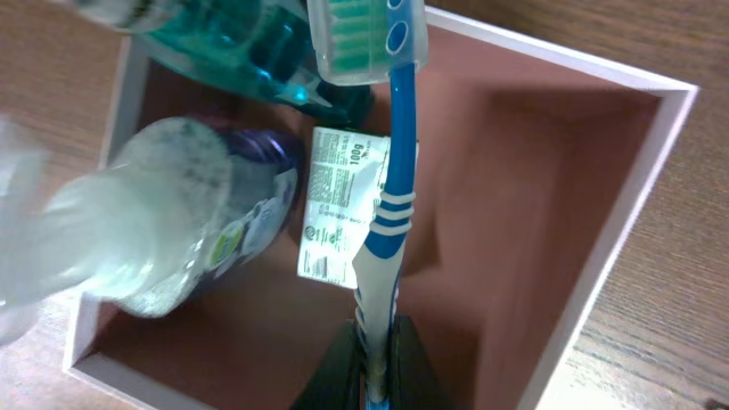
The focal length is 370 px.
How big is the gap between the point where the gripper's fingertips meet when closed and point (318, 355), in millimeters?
163

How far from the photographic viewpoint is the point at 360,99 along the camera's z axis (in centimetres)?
19.5

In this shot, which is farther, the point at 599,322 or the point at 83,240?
the point at 599,322

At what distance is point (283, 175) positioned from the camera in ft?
0.63

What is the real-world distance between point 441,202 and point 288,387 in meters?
0.14

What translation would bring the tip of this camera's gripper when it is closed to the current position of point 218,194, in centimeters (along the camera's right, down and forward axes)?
(-5.3, -3.9, 4.3)

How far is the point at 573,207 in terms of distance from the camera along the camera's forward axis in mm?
163

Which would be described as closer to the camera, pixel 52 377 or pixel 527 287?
pixel 527 287

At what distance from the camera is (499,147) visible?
8.17 inches

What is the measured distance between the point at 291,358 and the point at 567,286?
17.4cm

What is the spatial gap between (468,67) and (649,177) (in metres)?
0.09

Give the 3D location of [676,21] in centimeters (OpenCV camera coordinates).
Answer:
(16.2, -9.4, 18.9)

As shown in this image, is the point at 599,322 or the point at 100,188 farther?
the point at 599,322

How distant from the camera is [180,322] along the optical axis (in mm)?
230

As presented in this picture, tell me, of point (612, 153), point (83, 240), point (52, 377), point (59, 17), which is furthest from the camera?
point (52, 377)

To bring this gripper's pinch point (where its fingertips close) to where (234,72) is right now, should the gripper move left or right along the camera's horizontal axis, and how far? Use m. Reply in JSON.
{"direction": "left", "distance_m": 0.034}

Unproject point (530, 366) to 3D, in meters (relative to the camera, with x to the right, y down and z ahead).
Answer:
(0.066, 0.063, 0.143)

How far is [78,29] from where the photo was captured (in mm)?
246

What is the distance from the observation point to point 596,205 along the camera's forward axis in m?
0.14

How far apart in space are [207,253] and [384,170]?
9.5 centimetres

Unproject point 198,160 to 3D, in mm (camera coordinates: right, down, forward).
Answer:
(-59, -16, 134)

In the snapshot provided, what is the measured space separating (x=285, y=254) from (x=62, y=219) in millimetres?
149

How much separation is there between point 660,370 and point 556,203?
12.0 centimetres

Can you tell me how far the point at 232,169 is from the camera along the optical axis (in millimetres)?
142

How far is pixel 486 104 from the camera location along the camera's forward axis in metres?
0.20

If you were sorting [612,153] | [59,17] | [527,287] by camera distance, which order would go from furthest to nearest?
[59,17], [527,287], [612,153]

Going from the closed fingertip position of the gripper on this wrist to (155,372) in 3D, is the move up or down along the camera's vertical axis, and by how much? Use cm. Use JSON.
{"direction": "down", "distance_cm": 4.9}
